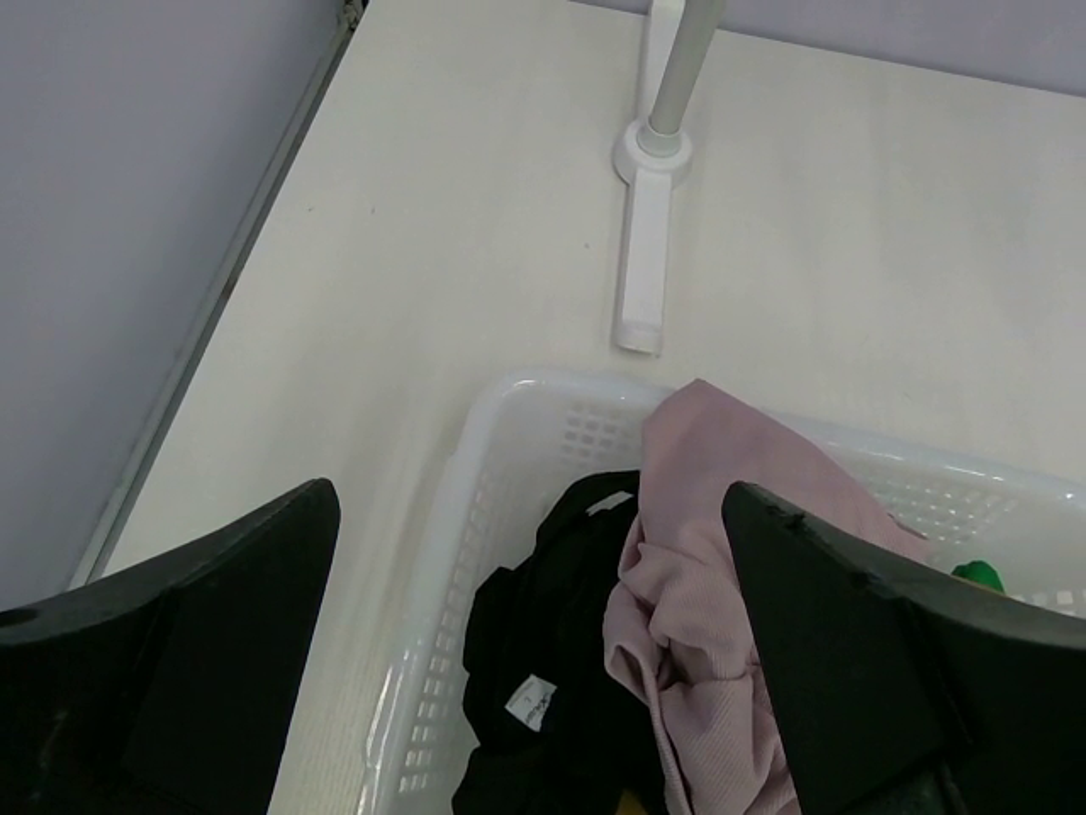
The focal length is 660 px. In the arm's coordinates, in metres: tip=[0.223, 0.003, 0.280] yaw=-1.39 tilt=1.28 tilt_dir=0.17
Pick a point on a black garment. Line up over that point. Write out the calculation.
Black garment: pixel (537, 612)
Spot straight below the gripper: (521, 609)
Gap right in the picture ≈ 0.008 m
Gap up in the picture ≈ -0.001 m
Picture right, in the arm's axes = (cos(yaw), sin(yaw)) = (cos(-1.39), sin(-1.39)) = (0.180, -0.984)
Picture up, in the arm's axes = (-sin(yaw), cos(yaw)) = (0.984, 0.180)
Move = gap right · picture right + gap up · picture up = 0.008 · (0.180, -0.984) + (-0.001) · (0.984, 0.180) = (0.000, -0.008) m
Target = tip + move = (0.223, 0.003) + (0.000, -0.008) = (0.223, -0.005) m
Length of the move = √(0.000² + (-0.008)²) = 0.008 m
Lined up already (within 0.02 m)? 0.008 < 0.02, so yes
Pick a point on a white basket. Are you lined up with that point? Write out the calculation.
White basket: pixel (545, 428)
Spot straight below the gripper: (521, 609)
Gap right in the picture ≈ 0.012 m
Gap up in the picture ≈ 0.100 m
Picture right, in the arm's axes = (cos(yaw), sin(yaw)) = (cos(-1.39), sin(-1.39)) = (0.180, -0.984)
Picture up, in the arm's axes = (-sin(yaw), cos(yaw)) = (0.984, 0.180)
Move = gap right · picture right + gap up · picture up = 0.012 · (0.180, -0.984) + 0.100 · (0.984, 0.180) = (0.101, 0.006) m
Target = tip + move = (0.223, 0.003) + (0.101, 0.006) = (0.324, 0.009) m
Length of the move = √(0.101² + 0.006²) = 0.101 m
Lined up (within 0.02 m)? 0.101 ≥ 0.02, so no
